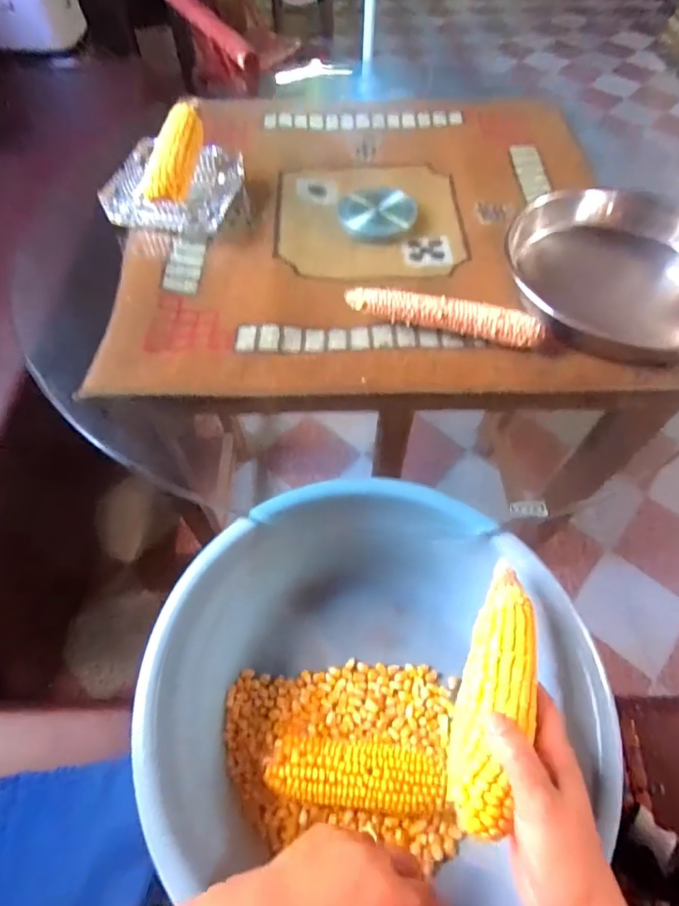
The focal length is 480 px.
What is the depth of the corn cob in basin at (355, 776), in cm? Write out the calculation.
Endpoints: (264, 764), (446, 787)
Physical size: about 15.5 cm
Size in pixels = sqrt((446 - 264)^2 + (787 - 764)^2) = 183 px
Distance from the camera = focal length * physical size / size in pixels = 480 * 15.5 / 183 = 40.7 cm
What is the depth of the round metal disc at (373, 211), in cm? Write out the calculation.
Endpoints: (337, 214), (418, 214)
Physical size: about 11.4 cm
Size in pixels = 418 - 337 = 81 px
Distance from the camera = focal length * physical size / size in pixels = 480 * 11.4 / 81 = 67.6 cm
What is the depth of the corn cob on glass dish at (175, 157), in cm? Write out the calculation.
Endpoints: (194, 100), (159, 200)
Physical size: about 13.8 cm
Size in pixels = sqrt((194 - 159)^2 + (200 - 100)^2) = 106 px
Distance from the camera = focal length * physical size / size in pixels = 480 * 13.8 / 106 = 62.5 cm
